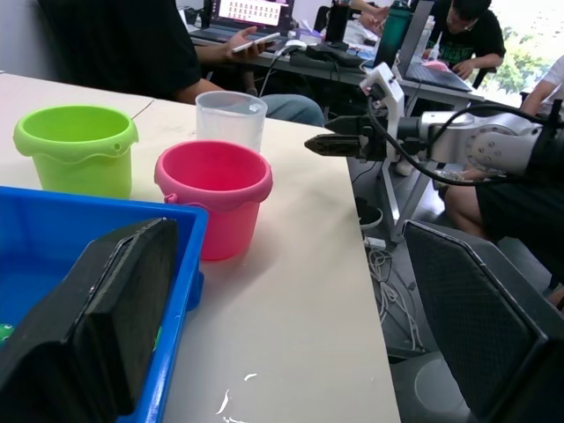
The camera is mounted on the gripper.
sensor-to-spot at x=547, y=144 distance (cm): 34.3
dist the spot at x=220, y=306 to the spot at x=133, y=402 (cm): 24.7
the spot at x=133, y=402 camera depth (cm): 6.9
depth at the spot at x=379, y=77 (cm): 38.6
